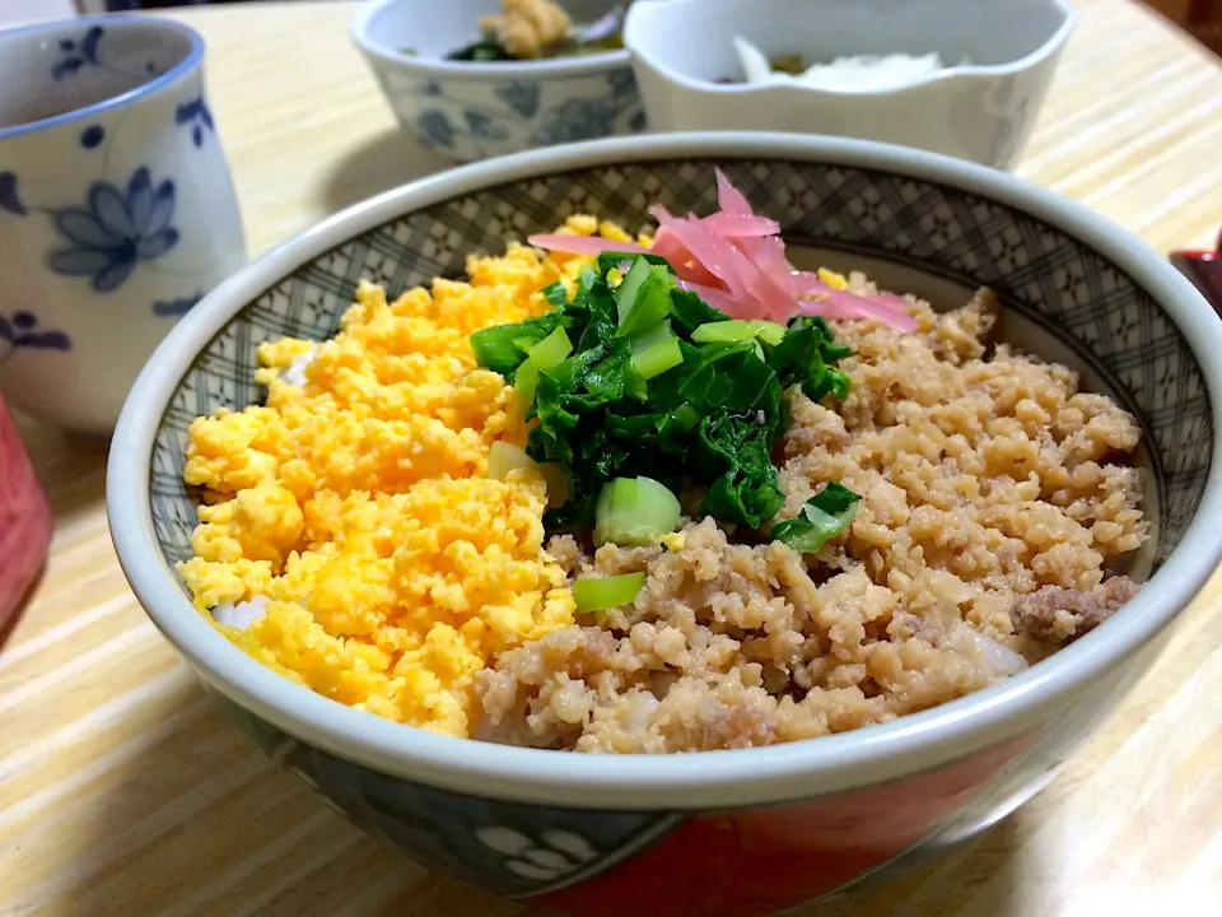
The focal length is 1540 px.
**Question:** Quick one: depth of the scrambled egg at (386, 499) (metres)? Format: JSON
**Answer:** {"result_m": 0.213}

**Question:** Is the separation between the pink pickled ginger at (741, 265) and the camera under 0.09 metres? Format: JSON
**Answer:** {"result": false}

